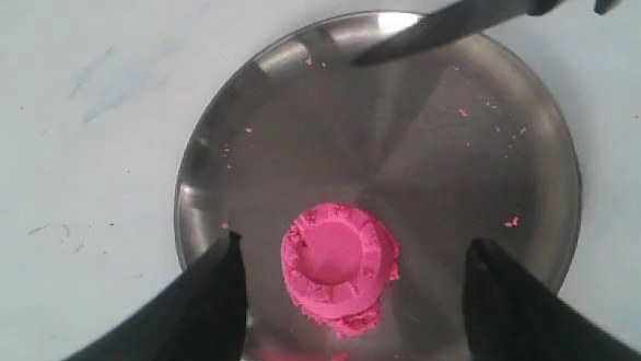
How far in front of the tool tip does the steel plate at [438, 169] sit along the gripper's pointing direction, ignoring sideways offset? 22.6 cm
Does the steel plate at [438, 169] appear on the right-hand side relative to the gripper? True or false? True
